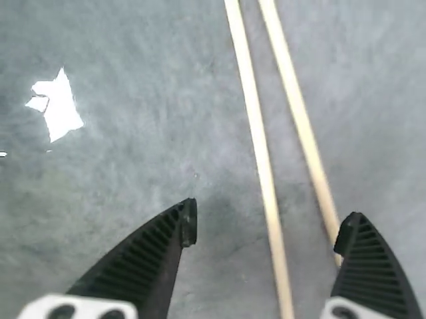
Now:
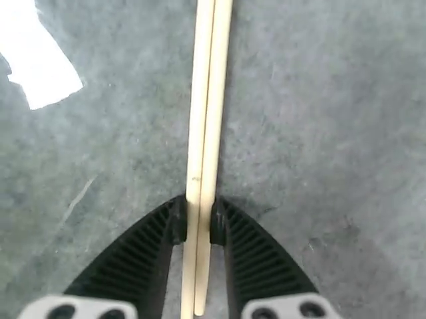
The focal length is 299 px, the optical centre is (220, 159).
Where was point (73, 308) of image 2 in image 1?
on the gripper
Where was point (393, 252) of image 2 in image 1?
hidden
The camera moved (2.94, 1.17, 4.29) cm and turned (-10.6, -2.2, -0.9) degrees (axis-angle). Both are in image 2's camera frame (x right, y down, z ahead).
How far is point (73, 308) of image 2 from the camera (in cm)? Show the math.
In image 1: it moves with the camera, so can't triangulate
Estimated depth ≈ 7.2 cm
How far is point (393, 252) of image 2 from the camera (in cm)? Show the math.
In image 1: hidden, so can't triangulate
Estimated depth ≈ 12.5 cm
